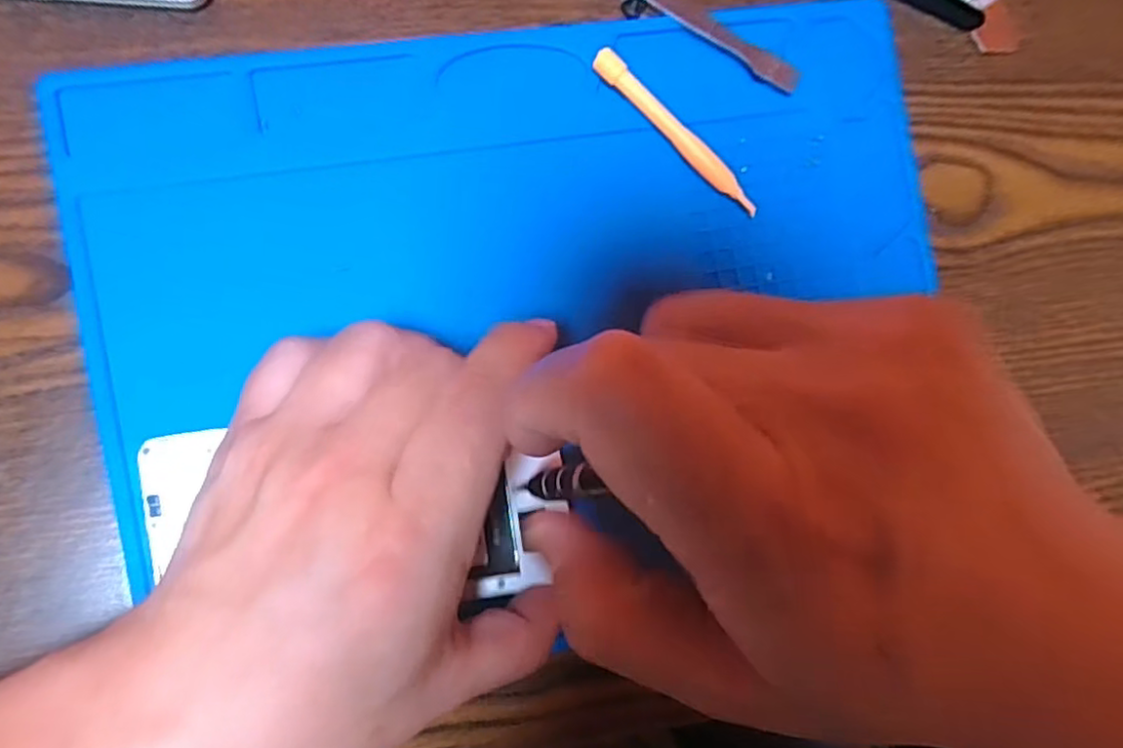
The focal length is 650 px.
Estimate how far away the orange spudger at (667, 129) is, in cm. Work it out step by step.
Endpoints: (596, 53), (755, 212)
Real size ~ 8.5 cm
Size in pixels = sqrt((755 - 596)**2 + (212 - 53)**2) = 225 px
Depth = focal length * real size / size in pixels = 650 * 8.5 / 225 = 24.6 cm
